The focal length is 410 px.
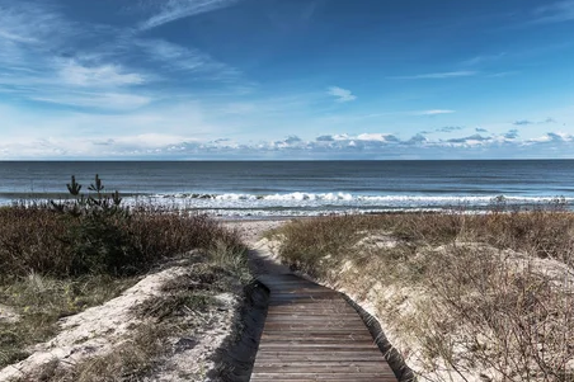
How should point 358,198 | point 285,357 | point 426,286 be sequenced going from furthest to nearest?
point 358,198 > point 426,286 > point 285,357

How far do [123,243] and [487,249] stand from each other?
6989mm

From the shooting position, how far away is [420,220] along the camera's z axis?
38.4ft

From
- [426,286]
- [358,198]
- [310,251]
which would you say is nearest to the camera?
[426,286]

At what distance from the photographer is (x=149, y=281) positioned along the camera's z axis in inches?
280

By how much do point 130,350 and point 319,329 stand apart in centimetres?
271

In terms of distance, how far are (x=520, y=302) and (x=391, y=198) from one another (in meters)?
32.8

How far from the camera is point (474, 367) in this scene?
415 cm

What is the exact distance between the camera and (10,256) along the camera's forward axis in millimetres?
8250

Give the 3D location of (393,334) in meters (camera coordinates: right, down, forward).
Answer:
(1.49, 2.02, 5.78)

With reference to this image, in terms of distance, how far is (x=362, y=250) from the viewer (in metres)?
9.14

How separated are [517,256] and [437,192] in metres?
38.9

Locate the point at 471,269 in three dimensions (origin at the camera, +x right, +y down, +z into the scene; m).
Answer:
(2.48, 1.06, 5.54)

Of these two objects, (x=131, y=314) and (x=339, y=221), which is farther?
(x=339, y=221)

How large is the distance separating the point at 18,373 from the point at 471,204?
31.4 meters

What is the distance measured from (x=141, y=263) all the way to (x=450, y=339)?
6545 millimetres

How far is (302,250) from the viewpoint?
1077 centimetres

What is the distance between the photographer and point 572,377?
3327 millimetres

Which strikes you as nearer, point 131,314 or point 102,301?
point 131,314

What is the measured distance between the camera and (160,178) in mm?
63591

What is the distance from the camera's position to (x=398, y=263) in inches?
296

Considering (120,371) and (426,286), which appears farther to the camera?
(426,286)

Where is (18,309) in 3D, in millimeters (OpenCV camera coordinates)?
(-4192, 1846, 6363)
